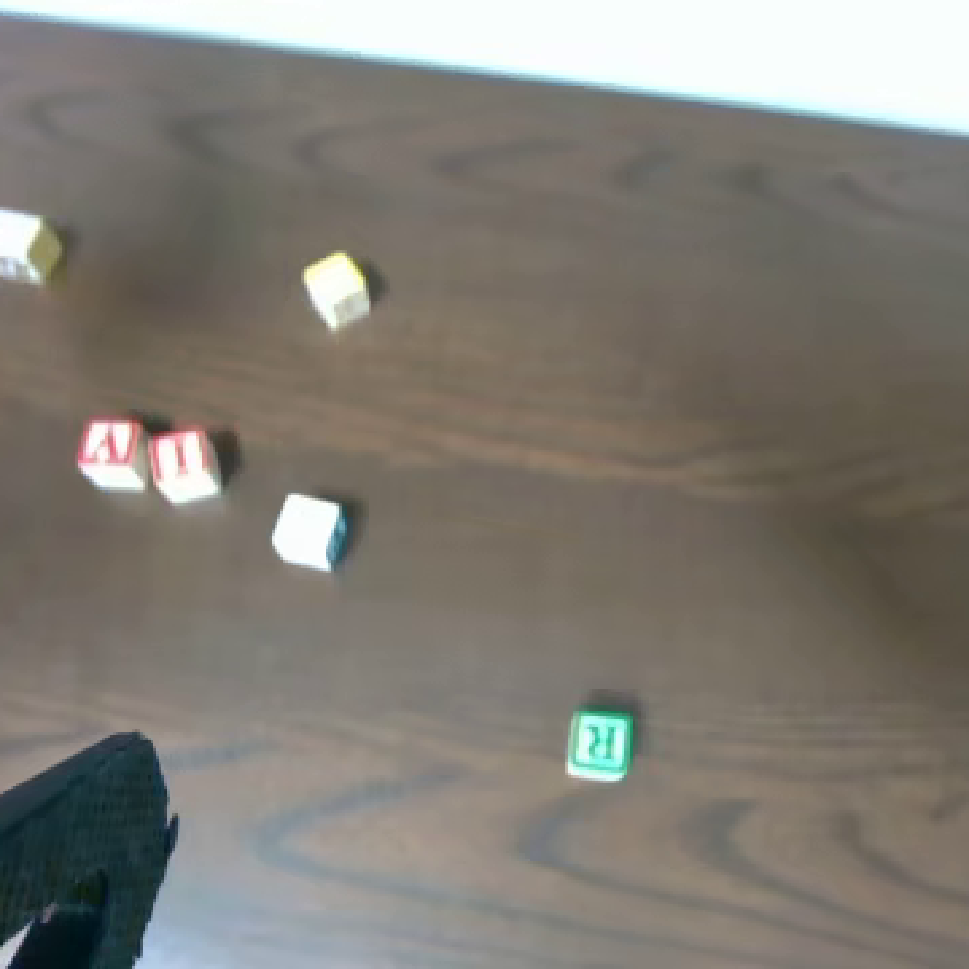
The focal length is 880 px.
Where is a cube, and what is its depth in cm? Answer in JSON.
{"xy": [114, 440], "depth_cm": 50.4}
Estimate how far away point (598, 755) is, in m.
0.45
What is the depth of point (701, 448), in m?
0.56
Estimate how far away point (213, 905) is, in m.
0.44
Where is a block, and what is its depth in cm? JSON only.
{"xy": [310, 528], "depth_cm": 49.2}
